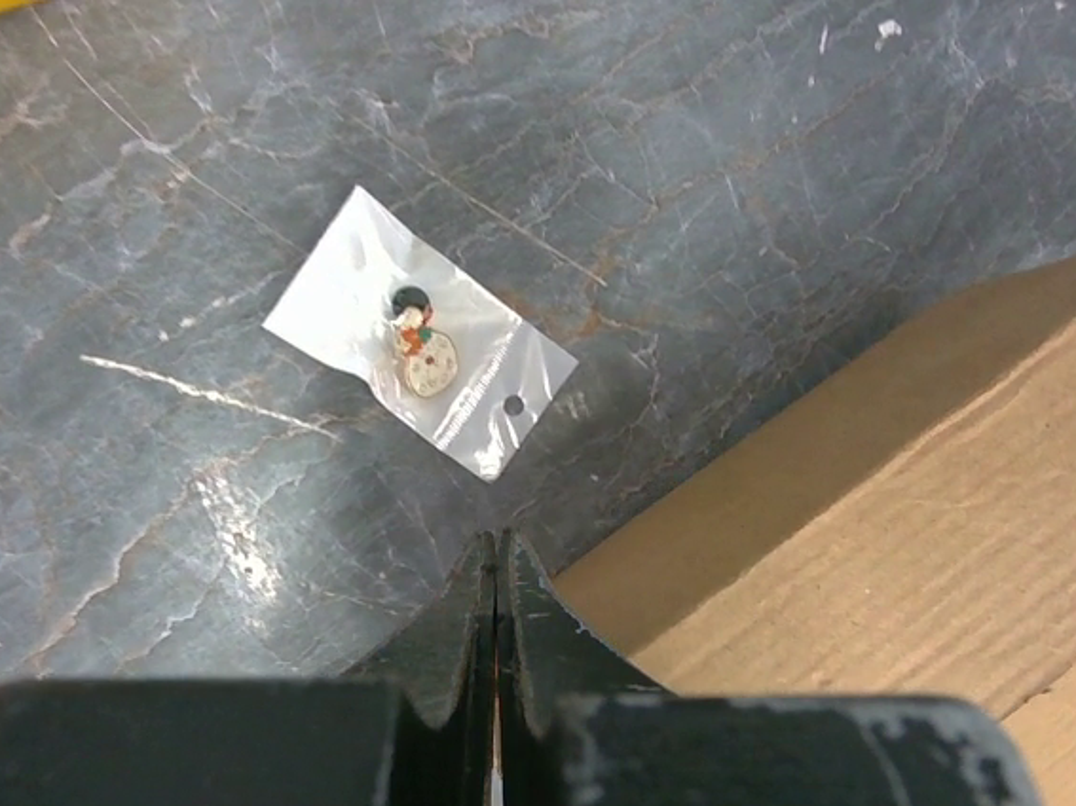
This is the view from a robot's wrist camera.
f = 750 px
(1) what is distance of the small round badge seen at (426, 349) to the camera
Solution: Around 20.2cm.
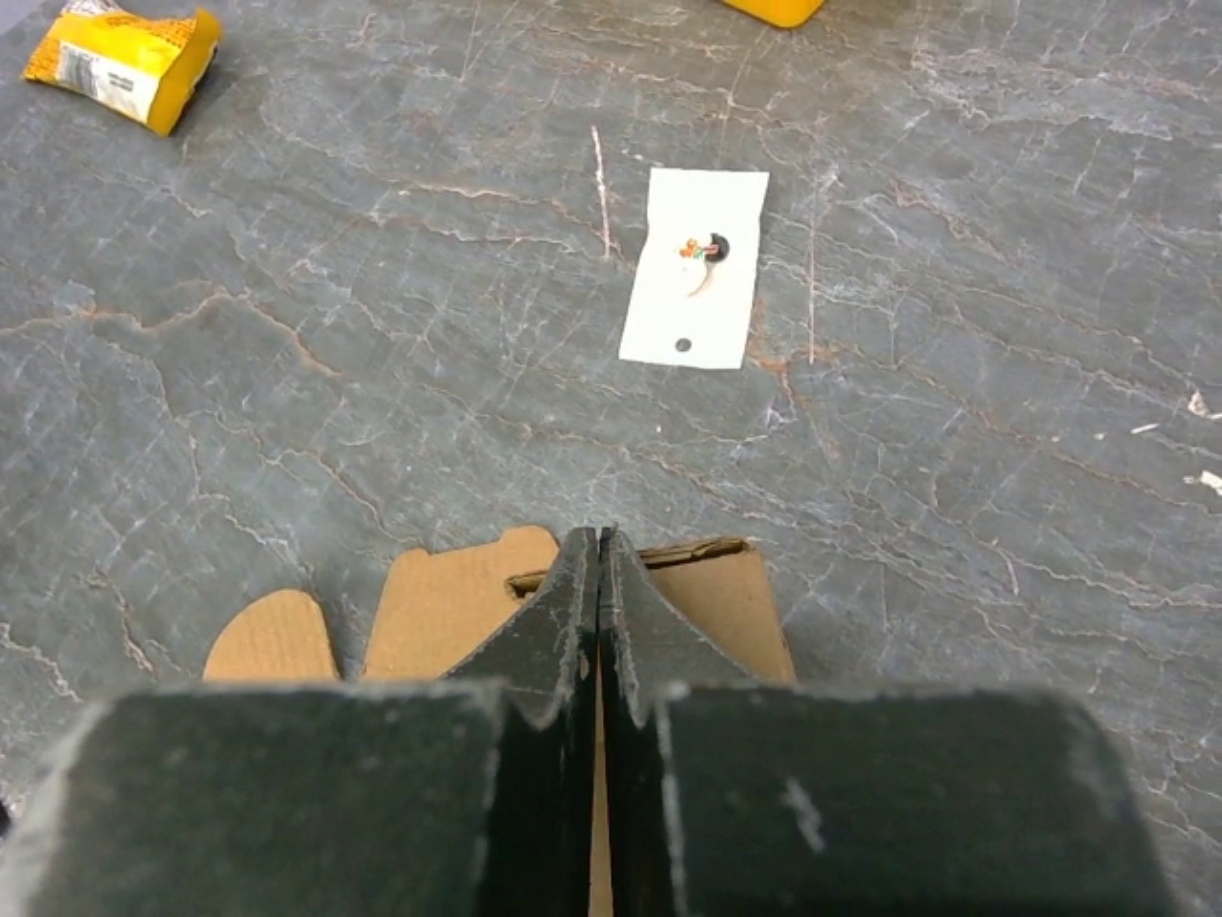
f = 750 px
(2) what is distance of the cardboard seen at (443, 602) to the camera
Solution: Around 24.9cm.
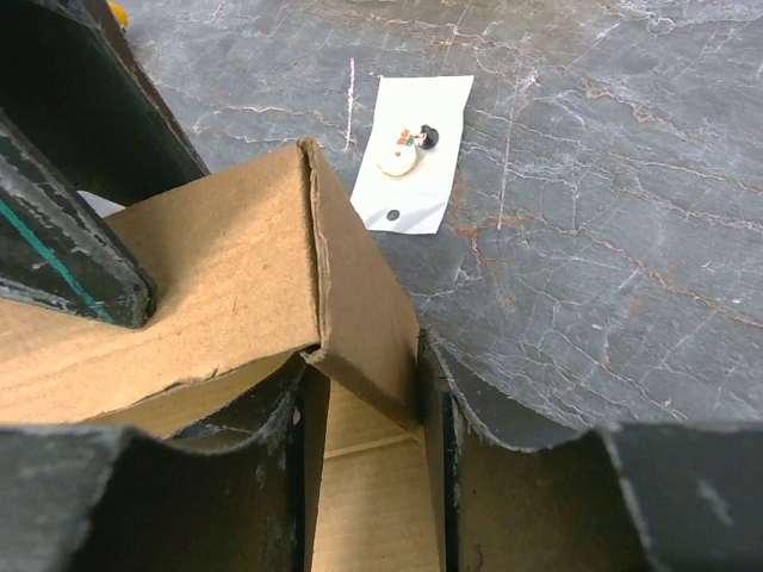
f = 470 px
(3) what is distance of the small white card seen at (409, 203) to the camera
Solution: Around 19.9cm.
